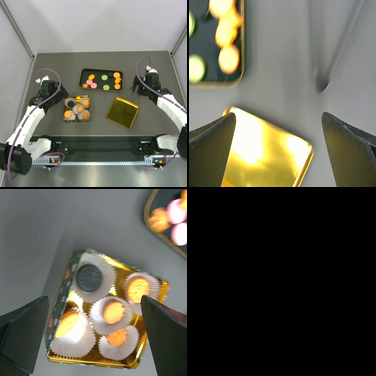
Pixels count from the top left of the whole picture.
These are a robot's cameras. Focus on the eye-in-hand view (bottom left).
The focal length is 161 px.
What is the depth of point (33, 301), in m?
0.127
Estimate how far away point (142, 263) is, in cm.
31.2
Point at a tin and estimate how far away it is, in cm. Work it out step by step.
Location: (95, 363)
Opposite edges: (88, 365), (123, 263)
Size in pixels = sqrt((123 - 88)^2 + (365 - 263)^2) = 108 px
Physical size ≈ 17.6 cm
Depth = focal length * physical size / size in pixels = 161 * 17.6 / 108 = 26.2 cm
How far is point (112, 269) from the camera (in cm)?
26.0
